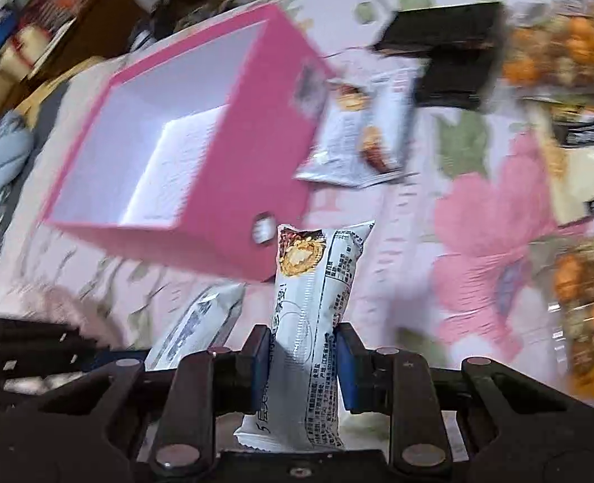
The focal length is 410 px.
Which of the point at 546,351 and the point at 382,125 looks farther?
the point at 382,125

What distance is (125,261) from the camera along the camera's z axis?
0.468 m

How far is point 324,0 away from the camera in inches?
17.82

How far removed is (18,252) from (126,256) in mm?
493

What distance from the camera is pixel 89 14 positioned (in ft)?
3.678

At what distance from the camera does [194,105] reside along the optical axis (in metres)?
0.488

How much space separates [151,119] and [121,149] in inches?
2.50

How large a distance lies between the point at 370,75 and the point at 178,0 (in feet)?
5.977

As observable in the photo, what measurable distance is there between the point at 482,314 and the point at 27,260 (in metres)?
0.777

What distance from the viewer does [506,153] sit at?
252 mm

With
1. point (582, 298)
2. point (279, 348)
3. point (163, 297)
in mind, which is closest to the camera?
point (279, 348)

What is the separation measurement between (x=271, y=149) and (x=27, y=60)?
4.318 feet

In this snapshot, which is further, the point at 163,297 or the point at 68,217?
the point at 68,217

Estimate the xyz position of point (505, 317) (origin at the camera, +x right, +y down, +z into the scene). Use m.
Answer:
(0.120, 0.044, 0.217)

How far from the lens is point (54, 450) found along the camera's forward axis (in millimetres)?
50

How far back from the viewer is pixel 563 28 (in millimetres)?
198

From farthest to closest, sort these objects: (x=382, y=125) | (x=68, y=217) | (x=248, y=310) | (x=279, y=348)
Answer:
1. (x=68, y=217)
2. (x=248, y=310)
3. (x=382, y=125)
4. (x=279, y=348)

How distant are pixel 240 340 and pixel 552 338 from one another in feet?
0.739

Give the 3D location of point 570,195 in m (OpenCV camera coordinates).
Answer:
(0.158, -0.027, 0.204)

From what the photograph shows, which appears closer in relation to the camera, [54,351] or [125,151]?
[54,351]

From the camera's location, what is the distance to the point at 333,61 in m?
0.392

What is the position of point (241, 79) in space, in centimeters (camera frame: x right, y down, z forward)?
(-3.8, -11.1, 27.2)

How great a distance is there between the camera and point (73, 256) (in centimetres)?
55.0
